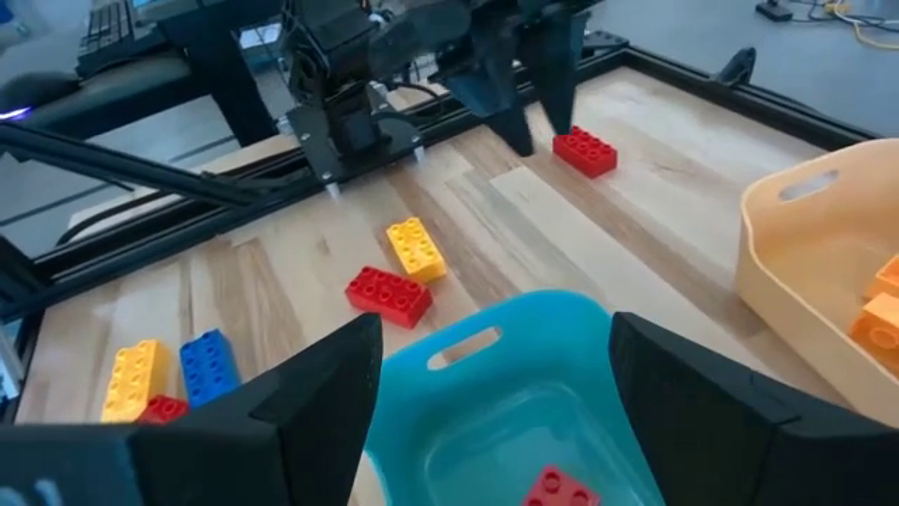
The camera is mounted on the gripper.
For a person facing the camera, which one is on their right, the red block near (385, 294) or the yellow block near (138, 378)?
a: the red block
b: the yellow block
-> b: the yellow block
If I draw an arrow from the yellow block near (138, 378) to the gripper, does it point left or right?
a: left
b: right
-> b: right
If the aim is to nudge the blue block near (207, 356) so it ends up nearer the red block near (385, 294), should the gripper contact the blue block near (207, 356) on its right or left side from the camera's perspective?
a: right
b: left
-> b: left
